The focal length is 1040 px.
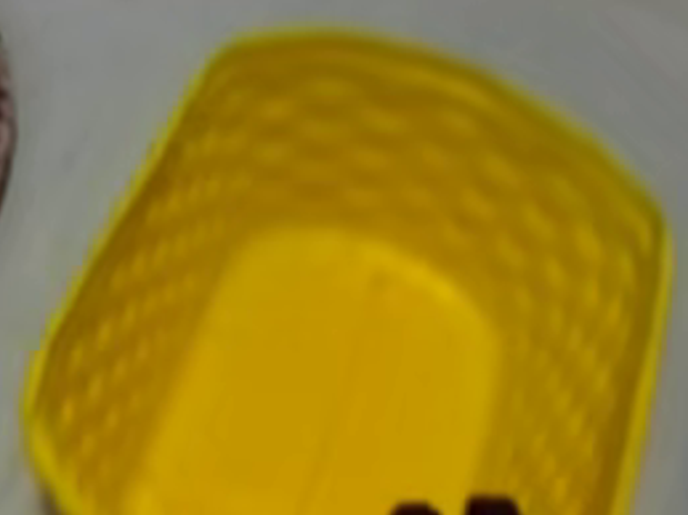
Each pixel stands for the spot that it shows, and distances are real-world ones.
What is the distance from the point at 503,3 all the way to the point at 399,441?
280mm

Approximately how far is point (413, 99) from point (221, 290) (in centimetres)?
11.0

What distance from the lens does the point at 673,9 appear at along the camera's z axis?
0.605 m

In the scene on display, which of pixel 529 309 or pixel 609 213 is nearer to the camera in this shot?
pixel 609 213

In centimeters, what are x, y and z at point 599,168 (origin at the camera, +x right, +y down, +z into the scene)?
(9.6, -3.4, 38.2)

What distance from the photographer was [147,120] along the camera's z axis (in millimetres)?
468

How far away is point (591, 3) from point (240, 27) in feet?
0.706

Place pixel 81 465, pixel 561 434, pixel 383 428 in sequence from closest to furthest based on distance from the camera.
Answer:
pixel 81 465, pixel 561 434, pixel 383 428

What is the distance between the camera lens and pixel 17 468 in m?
0.369

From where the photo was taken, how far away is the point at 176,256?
1.236ft

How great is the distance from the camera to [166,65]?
0.489m

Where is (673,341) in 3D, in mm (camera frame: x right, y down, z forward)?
(155, 39, 469)

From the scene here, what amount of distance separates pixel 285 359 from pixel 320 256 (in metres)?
0.053

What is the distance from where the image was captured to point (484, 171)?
1.353ft

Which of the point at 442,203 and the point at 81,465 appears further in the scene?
the point at 442,203

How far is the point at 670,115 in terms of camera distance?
0.553 metres

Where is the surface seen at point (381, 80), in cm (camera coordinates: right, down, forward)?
(1.3, -6.7, 39.0)

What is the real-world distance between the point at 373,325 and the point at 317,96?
0.101 meters

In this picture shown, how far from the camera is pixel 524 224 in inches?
16.47

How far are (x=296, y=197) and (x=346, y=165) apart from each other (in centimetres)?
2.7

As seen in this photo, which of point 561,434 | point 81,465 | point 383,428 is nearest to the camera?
point 81,465

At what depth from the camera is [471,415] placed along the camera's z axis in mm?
420

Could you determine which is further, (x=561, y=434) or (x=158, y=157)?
(x=561, y=434)
